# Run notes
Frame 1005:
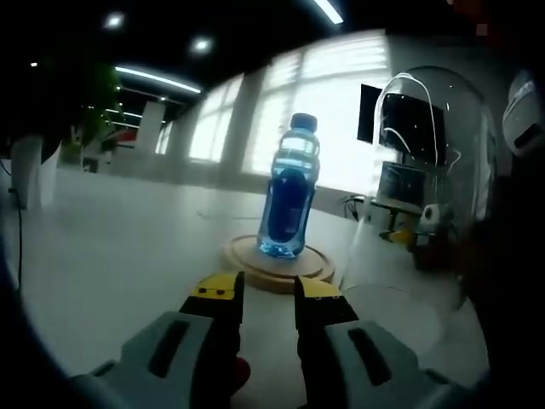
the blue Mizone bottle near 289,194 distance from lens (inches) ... 9
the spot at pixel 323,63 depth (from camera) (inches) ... 63
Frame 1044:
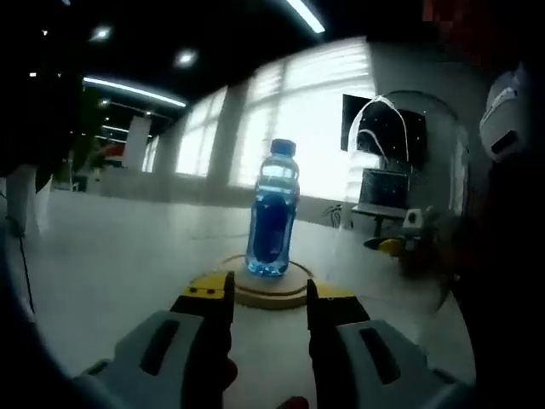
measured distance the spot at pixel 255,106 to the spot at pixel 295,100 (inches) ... 28
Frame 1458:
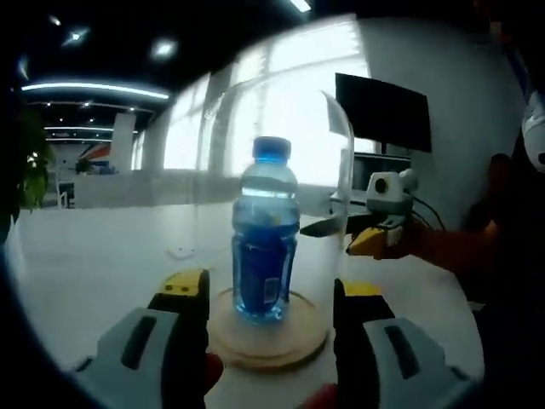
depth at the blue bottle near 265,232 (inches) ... 6
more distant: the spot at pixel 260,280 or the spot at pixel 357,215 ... spot at pixel 357,215
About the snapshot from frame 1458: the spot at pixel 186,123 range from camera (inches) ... 117
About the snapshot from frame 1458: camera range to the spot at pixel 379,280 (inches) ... 12
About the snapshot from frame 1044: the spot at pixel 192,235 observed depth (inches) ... 17
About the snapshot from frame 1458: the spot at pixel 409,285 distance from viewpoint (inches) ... 10
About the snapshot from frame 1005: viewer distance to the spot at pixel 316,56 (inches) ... 66
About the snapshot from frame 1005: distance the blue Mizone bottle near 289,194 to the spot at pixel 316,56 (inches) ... 91
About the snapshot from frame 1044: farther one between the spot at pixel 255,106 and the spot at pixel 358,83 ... spot at pixel 255,106
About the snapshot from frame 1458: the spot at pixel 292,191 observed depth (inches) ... 7
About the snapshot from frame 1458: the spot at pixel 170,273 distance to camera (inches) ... 11
